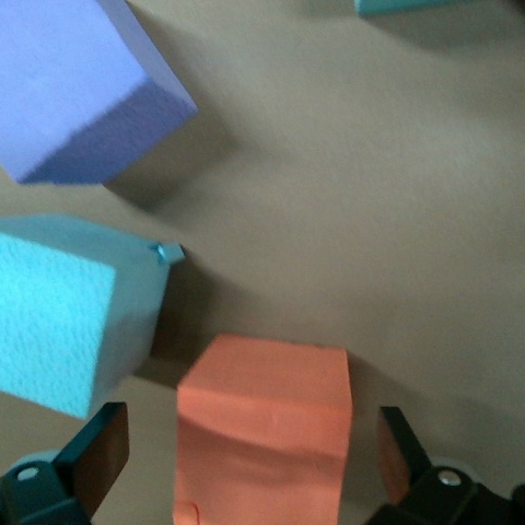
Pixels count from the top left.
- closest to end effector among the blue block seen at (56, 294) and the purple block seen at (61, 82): The blue block.
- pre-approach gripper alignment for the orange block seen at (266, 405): 0.006 m to the right and 0.016 m up.
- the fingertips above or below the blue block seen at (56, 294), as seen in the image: Below.
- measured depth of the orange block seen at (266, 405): 0.146 m.
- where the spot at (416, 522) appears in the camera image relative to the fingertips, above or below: Below.
